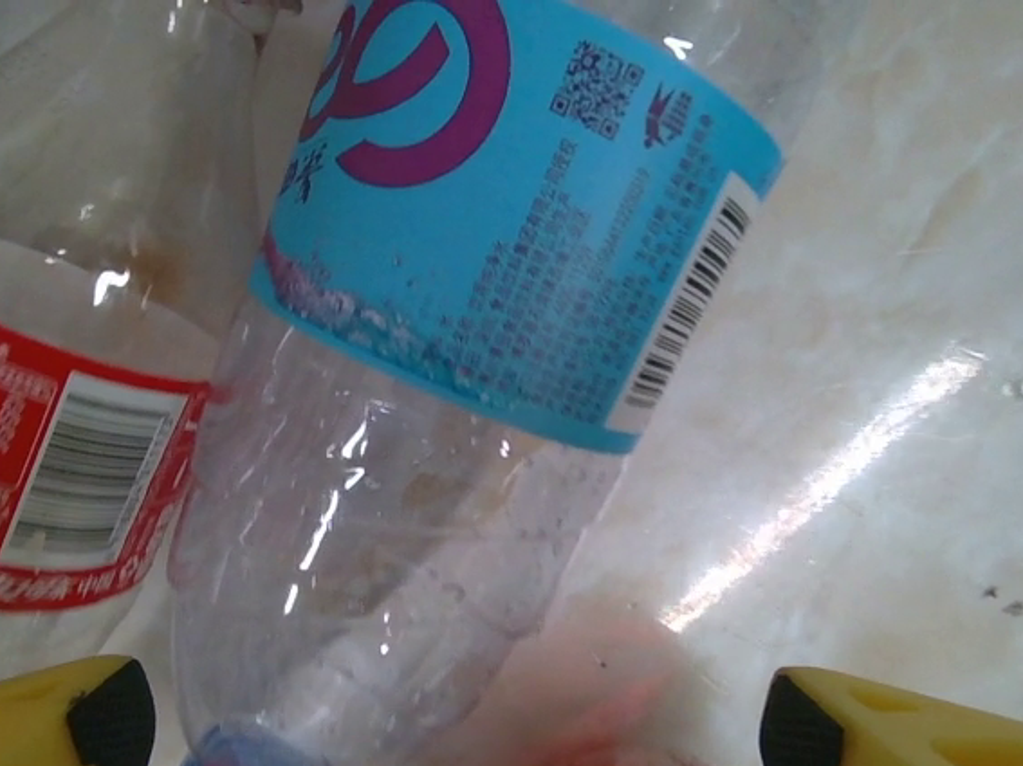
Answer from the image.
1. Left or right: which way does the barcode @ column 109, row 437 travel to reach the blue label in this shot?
right
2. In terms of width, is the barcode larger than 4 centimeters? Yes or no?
No
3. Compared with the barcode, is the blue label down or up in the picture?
up
